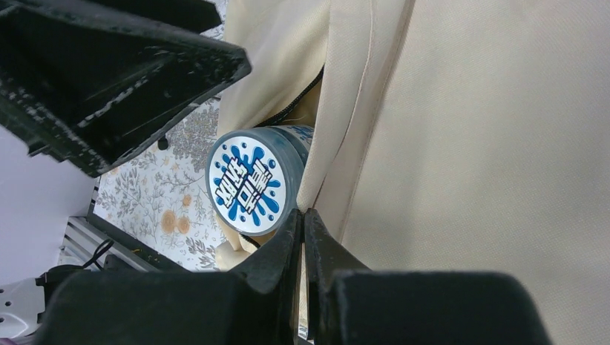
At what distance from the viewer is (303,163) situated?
18.3 centimetres

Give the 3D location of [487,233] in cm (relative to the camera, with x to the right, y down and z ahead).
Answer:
(9.8, 3.3, 17.0)

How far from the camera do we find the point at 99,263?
618 mm

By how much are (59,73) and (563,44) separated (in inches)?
8.93

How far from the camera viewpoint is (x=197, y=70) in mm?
142

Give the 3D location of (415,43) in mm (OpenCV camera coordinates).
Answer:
(63, -74, 184)

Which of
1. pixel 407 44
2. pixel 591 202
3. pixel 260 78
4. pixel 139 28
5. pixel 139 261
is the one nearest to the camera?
pixel 139 28

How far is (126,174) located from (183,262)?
0.243 meters

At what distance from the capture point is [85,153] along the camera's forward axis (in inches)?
5.21

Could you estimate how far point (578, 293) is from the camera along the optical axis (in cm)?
14.5

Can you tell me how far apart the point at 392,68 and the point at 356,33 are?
4.3 centimetres

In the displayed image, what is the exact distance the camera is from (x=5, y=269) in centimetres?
64.9

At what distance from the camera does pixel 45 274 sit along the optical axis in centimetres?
44.4

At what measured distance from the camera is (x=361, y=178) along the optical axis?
19.9 centimetres

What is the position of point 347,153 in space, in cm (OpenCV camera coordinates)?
(2.5, -1.1, 18.5)

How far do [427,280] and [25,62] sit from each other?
5.84 inches

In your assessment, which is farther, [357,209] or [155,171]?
[155,171]

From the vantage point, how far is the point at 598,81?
151 millimetres

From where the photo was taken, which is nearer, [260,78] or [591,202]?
[591,202]

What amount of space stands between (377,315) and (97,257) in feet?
2.415

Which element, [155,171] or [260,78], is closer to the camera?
[260,78]

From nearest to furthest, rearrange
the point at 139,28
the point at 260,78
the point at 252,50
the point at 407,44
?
the point at 139,28
the point at 407,44
the point at 260,78
the point at 252,50
